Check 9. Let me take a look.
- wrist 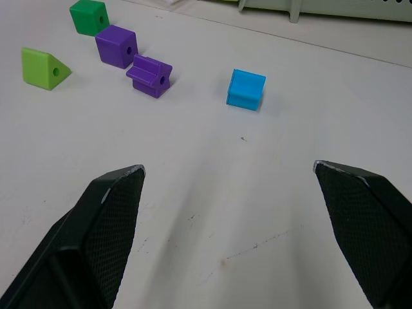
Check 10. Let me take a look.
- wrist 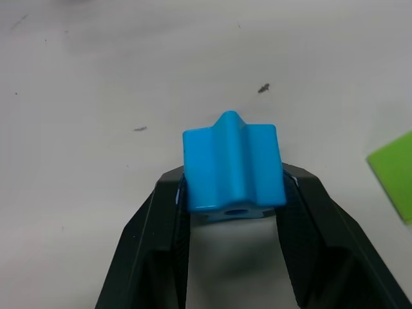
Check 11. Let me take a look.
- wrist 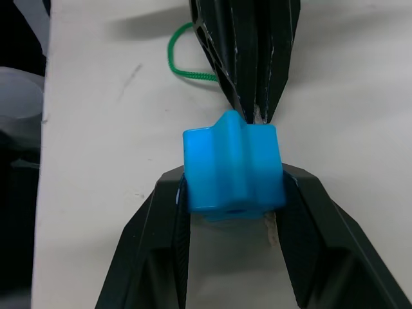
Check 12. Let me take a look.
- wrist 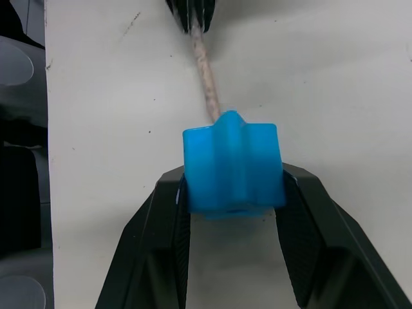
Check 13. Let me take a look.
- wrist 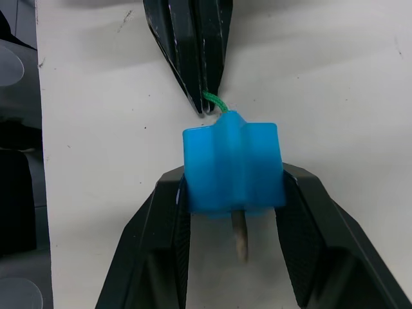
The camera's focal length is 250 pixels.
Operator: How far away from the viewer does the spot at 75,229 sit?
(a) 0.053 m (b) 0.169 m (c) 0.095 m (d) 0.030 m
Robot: c
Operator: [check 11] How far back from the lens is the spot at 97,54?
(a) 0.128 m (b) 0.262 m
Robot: a
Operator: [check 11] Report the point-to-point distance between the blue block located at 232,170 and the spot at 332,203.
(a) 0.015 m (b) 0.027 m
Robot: b
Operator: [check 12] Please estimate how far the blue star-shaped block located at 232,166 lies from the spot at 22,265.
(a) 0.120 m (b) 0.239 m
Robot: b
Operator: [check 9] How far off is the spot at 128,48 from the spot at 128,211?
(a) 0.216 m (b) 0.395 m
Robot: a
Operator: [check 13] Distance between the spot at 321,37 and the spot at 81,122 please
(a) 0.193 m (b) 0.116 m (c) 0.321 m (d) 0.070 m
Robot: b
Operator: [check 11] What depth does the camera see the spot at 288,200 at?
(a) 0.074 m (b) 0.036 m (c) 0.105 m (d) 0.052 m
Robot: a
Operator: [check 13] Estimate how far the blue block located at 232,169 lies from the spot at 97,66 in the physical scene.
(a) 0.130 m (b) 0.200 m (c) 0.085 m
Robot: c
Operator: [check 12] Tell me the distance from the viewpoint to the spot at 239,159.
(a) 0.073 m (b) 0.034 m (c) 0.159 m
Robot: a
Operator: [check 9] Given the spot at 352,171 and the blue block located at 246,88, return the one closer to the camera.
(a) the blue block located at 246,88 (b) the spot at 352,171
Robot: b
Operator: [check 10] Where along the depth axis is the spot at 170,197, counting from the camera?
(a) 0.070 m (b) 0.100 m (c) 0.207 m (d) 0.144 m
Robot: a
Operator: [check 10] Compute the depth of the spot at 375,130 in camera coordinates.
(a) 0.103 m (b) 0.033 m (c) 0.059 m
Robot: a
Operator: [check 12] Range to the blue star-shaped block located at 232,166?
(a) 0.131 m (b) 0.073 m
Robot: b
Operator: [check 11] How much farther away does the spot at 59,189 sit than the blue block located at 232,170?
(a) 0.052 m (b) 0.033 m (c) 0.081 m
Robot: b
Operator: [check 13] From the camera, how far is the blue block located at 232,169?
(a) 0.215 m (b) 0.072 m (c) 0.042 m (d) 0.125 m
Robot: b
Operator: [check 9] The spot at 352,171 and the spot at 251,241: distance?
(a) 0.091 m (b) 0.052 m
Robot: a
